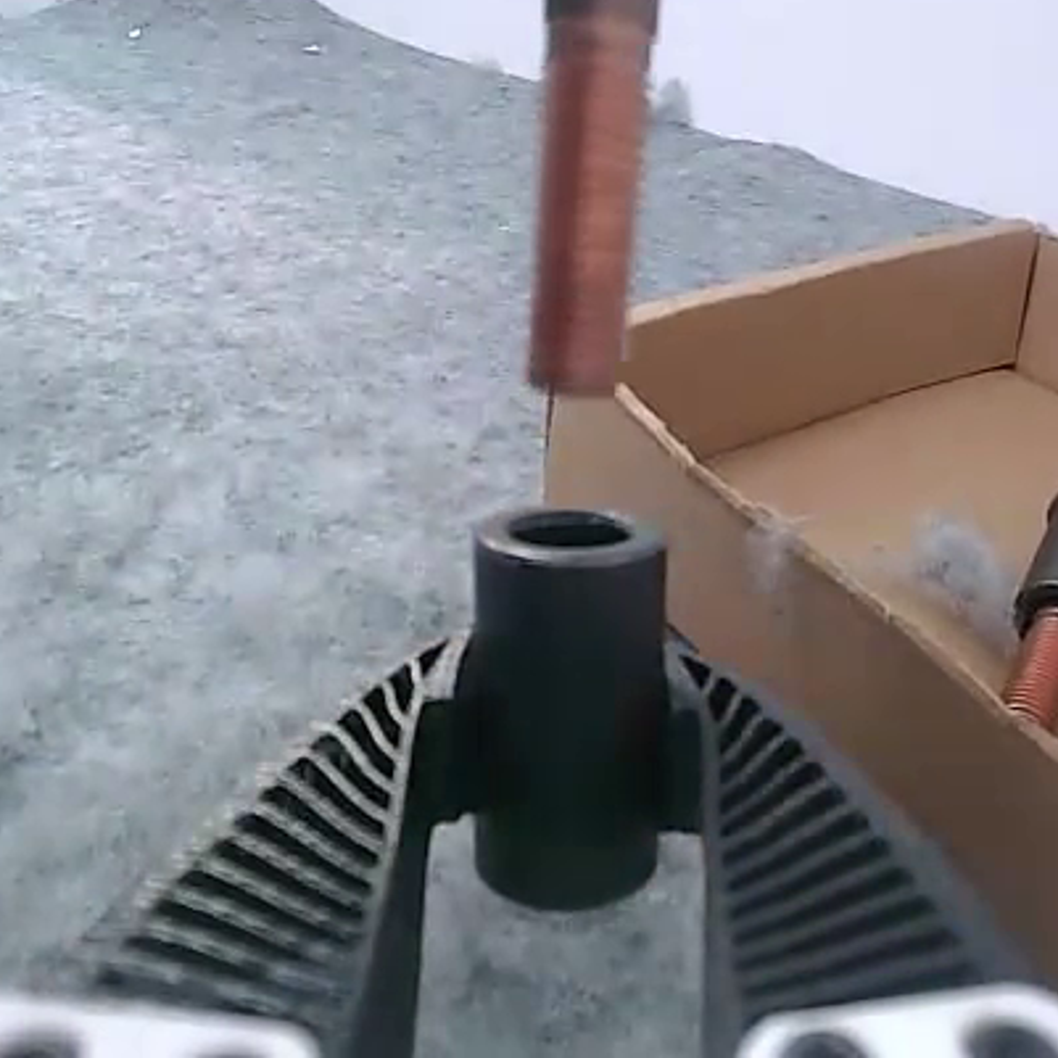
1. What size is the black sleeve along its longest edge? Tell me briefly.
Judging from the image, the black sleeve is about 0.038 m long.
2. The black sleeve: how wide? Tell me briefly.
To fit around the black sleeve, the fingers should spread 0.019 m.
